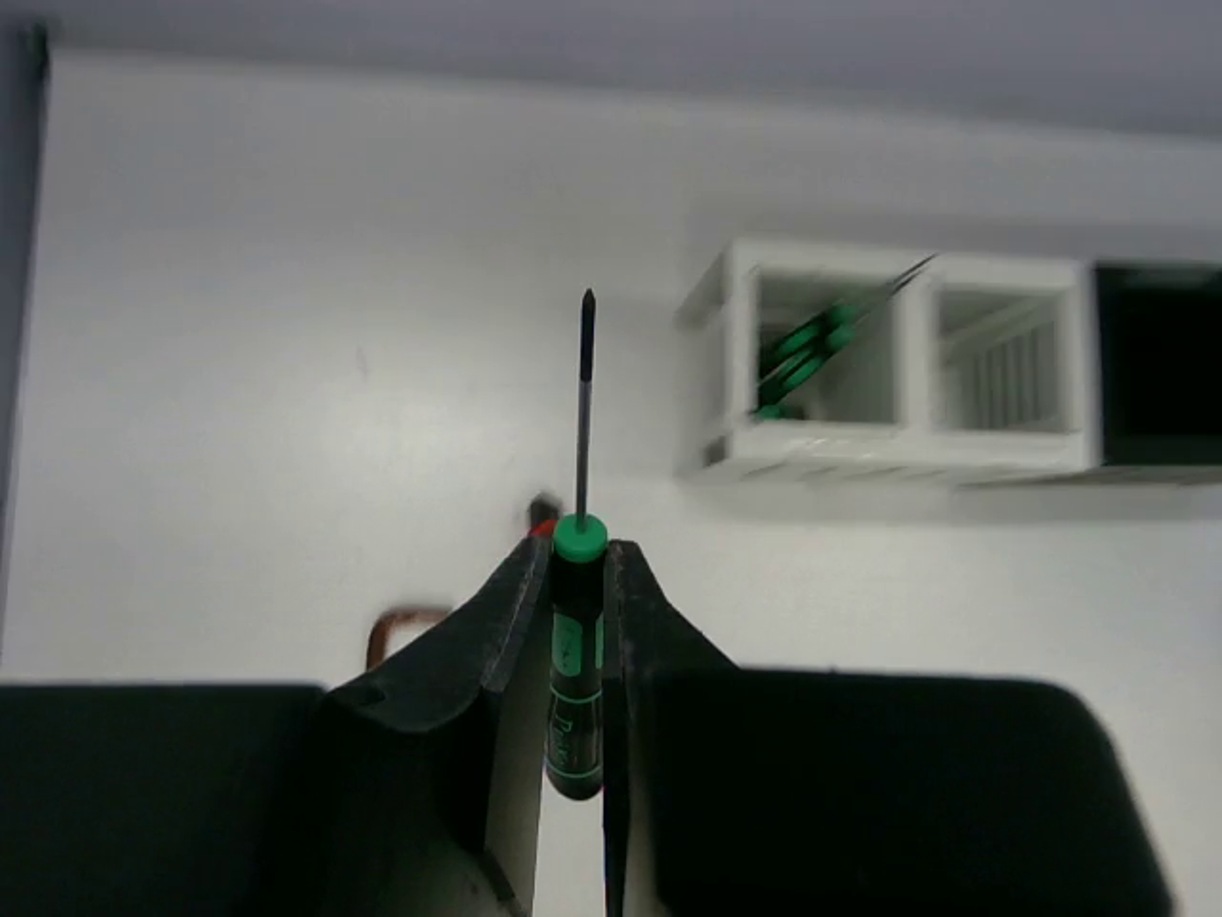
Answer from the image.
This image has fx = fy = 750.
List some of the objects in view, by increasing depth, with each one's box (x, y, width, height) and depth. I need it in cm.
- white plastic bin: [756, 269, 141, 157]; 39.3 cm
- white plastic bin: [938, 288, 129, 146]; 42.4 cm
- red black object: [527, 493, 36, 46]; 44.3 cm

